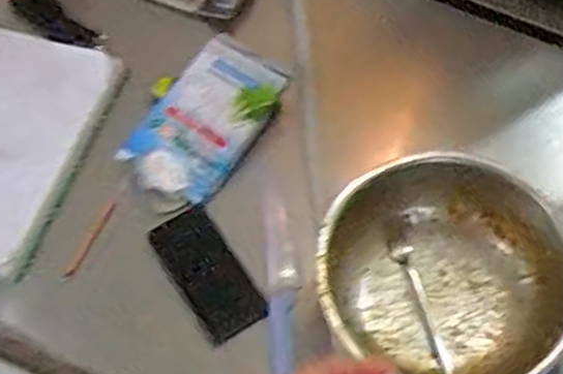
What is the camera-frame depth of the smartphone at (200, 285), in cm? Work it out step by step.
Opposite edges: (173, 218), (243, 330)
Real span across the line of sight ≈ 15.5 cm
Span in the image = sqrt((243 - 173)^2 + (330 - 218)^2) = 132 px
Focal length ≈ 740 px
Distance from the camera = focal length * real span / span in the image = 740 * 15.5 / 132 = 86.9 cm
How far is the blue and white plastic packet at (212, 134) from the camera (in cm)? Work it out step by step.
Opposite edges: (271, 63), (155, 209)
Real span across the line of sight ≈ 23.1 cm
Span in the image = sqrt((271 - 155)^2 + (209 - 63)^2) = 186 px
Distance from the camera = focal length * real span / span in the image = 740 * 23.1 / 186 = 91.9 cm
